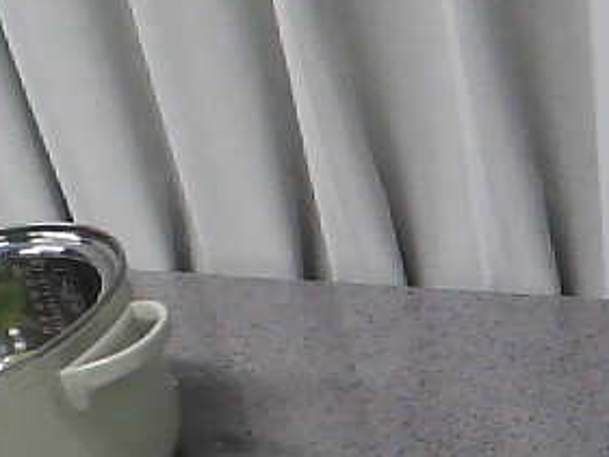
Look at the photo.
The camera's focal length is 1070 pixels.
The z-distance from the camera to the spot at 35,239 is 70.1 cm.
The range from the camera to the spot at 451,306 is 79.7 cm.
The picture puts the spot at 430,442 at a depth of 63.7 cm.
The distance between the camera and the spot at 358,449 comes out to 64.5 cm.
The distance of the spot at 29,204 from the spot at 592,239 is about 53.7 cm.
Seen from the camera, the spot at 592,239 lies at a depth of 72.7 cm.
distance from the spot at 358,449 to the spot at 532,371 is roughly 12.8 cm
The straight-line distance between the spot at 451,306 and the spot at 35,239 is 30.6 cm.
